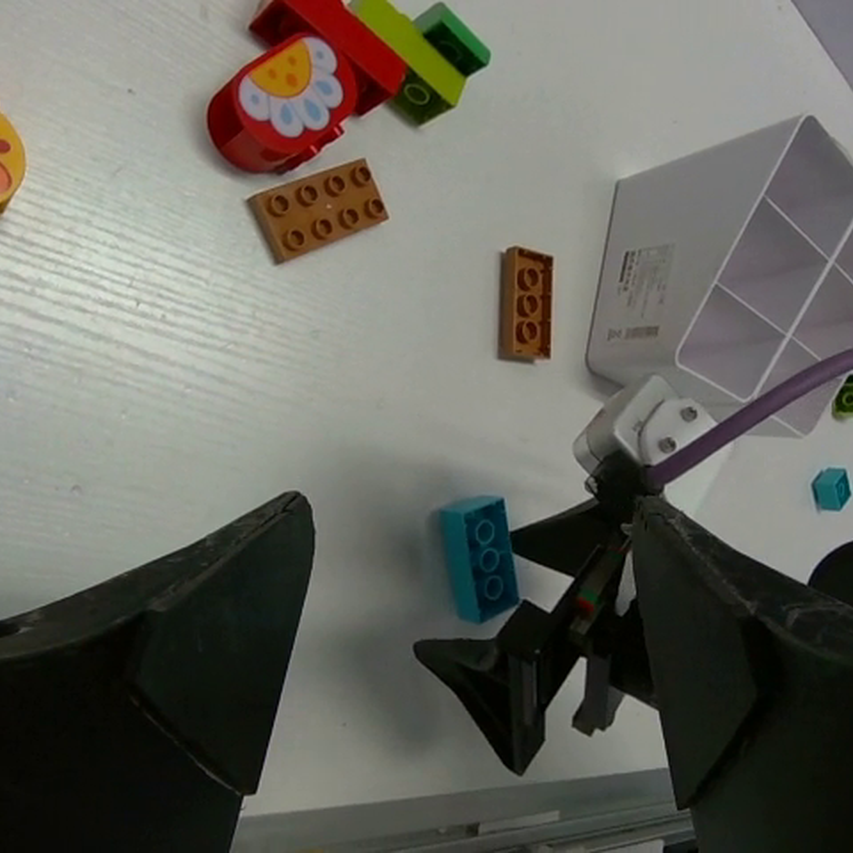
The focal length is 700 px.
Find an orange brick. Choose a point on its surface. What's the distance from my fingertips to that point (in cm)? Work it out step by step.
Where the fingertips would meet: at (469, 511), depth ≈ 14.9 cm
Orange brick: at (304, 214), depth ≈ 32.3 cm
Forward = object depth − fingertip depth = 32.3 − 14.9 = 17.4 cm
Right of the fingertips ≈ -8.3 cm
Down from the fingertips ≈ -11.9 cm
Total distance = √(forward² + right² + down²) = √(17.4² + (-8.3)² + (-11.9)²) = 22.7 cm
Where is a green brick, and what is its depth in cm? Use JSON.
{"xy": [462, 54], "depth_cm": 34.6}
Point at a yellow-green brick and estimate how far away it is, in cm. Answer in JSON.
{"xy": [434, 84], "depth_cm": 34.3}
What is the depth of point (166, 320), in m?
0.292
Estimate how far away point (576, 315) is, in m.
0.460
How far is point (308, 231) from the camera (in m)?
0.324
